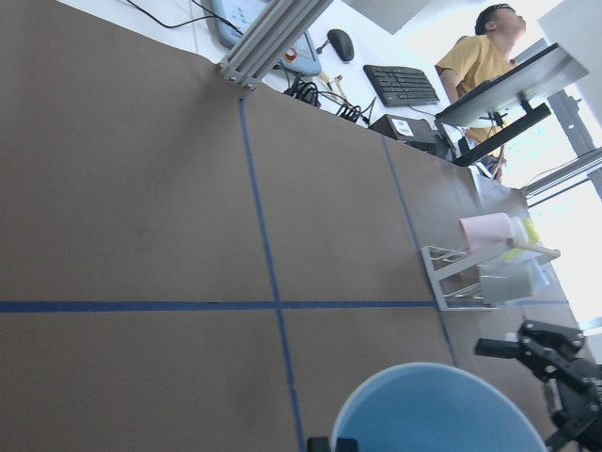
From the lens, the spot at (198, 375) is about 18.1 inches away.
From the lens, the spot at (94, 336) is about 16.0 inches away.
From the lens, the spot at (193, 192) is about 22.0 inches away.
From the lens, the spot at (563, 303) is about 52.5 inches away.
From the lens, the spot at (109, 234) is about 18.2 inches away.
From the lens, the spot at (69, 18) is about 21.6 inches away.
